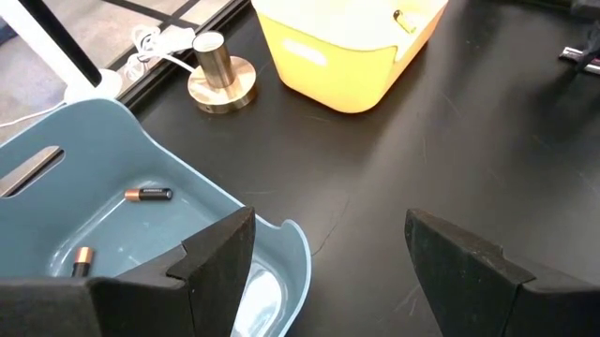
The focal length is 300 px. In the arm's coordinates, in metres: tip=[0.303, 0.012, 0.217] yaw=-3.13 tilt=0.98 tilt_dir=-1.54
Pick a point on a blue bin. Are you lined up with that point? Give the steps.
Blue bin: at (69, 212)
Spot straight below the gripper: (320, 330)
Offset right in the image ≈ -0.274 m
Offset up in the image ≈ 0.110 m
Image right, in the arm's axes = (cos(yaw), sin(yaw)) = (cos(-3.13), sin(-3.13)) = (-1.000, -0.012)
Image up, in the arm's axes = (-sin(yaw), cos(yaw)) = (0.012, -1.000)
Move = offset right * image right + offset up * image up = -0.274 * (-1.000, -0.012) + 0.110 * (0.012, -1.000) = (0.275, -0.107) m
Goal = tip + move = (0.303, 0.012) + (0.275, -0.107) = (0.578, -0.095) m
Length of the move = sqrt(0.275^2 + (-0.107)^2) = 0.295 m
Lined up (within 0.02 m)? 0.295 >= 0.02, so no
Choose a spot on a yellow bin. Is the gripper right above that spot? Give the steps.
Yellow bin: at (342, 46)
Spot straight below the gripper: (320, 330)
Offset right in the image ≈ 0.031 m
Offset up in the image ≈ 0.264 m
Image right, in the arm's axes = (cos(yaw), sin(yaw)) = (cos(-3.13), sin(-3.13)) = (-1.000, -0.012)
Image up, in the arm's axes = (-sin(yaw), cos(yaw)) = (0.012, -1.000)
Move = offset right * image right + offset up * image up = 0.031 * (-1.000, -0.012) + 0.264 * (0.012, -1.000) = (-0.028, -0.264) m
Goal = tip + move = (0.303, 0.012) + (-0.028, -0.264) = (0.275, -0.252) m
Length of the move = sqrt((-0.028)^2 + (-0.264)^2) = 0.265 m
Lined up (within 0.02 m)? 0.265 >= 0.02, so no
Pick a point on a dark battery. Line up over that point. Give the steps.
Dark battery: at (141, 195)
Spot straight below the gripper: (320, 330)
Offset right in the image ≈ -0.209 m
Offset up in the image ≈ 0.140 m
Image right, in the arm's axes = (cos(yaw), sin(yaw)) = (cos(-3.13), sin(-3.13)) = (-1.000, -0.012)
Image up, in the arm's axes = (-sin(yaw), cos(yaw)) = (0.012, -1.000)
Move = offset right * image right + offset up * image up = -0.209 * (-1.000, -0.012) + 0.140 * (0.012, -1.000) = (0.211, -0.137) m
Goal = tip + move = (0.303, 0.012) + (0.211, -0.137) = (0.514, -0.125) m
Length of the move = sqrt(0.211^2 + (-0.137)^2) = 0.252 m
Already lined up (within 0.02 m)? 0.252 >= 0.02, so no
